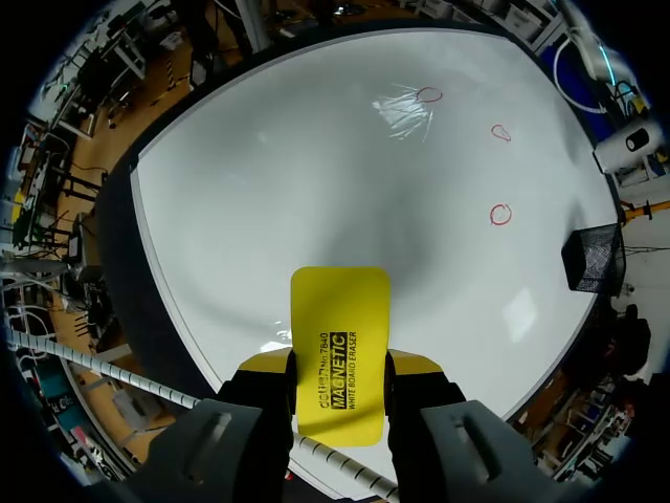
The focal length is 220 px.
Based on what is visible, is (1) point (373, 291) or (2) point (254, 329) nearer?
(1) point (373, 291)

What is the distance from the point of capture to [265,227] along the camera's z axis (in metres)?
0.186

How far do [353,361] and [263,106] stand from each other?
251 mm

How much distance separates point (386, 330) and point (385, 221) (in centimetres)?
11.4

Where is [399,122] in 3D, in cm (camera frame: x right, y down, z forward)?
(6.1, -13.9, 19.2)

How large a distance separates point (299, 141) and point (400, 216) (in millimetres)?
118

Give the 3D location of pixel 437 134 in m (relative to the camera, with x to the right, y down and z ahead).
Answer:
(0.102, -0.129, 0.193)

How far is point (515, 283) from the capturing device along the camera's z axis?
18.7cm

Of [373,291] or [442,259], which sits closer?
[373,291]

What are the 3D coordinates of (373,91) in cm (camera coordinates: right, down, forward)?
(3.6, -18.3, 19.4)

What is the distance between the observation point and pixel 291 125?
0.190 m

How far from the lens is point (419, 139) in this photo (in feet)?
0.629

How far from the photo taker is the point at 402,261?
18.7 cm

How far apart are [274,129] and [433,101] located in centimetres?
18.4

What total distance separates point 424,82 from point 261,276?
0.956 ft

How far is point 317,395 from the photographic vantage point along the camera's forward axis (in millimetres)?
90

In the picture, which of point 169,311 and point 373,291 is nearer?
point 373,291

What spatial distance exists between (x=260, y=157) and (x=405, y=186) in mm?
141

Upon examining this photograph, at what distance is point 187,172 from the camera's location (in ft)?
0.614

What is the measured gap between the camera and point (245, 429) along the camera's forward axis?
44 mm

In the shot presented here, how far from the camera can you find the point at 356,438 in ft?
0.280
